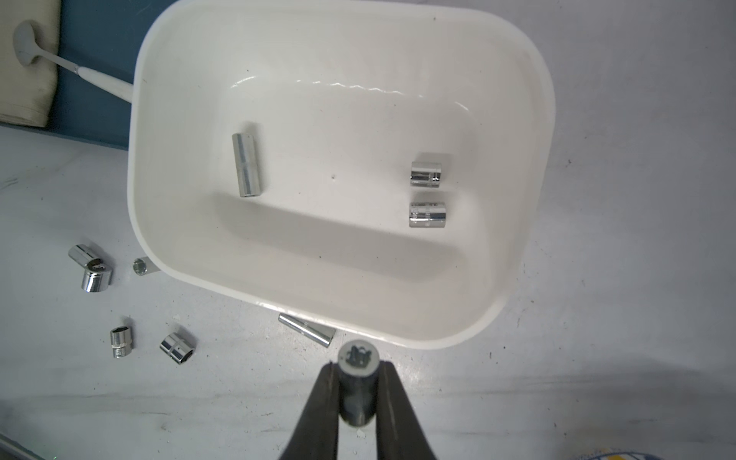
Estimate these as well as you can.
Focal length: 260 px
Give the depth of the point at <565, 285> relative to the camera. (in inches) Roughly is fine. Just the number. 7
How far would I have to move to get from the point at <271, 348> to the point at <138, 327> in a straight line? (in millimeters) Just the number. 148
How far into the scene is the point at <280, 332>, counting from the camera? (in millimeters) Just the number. 232
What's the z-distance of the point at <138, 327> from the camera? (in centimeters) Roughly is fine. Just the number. 26
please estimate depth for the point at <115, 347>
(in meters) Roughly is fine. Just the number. 0.26
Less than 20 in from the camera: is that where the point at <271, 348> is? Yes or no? Yes.
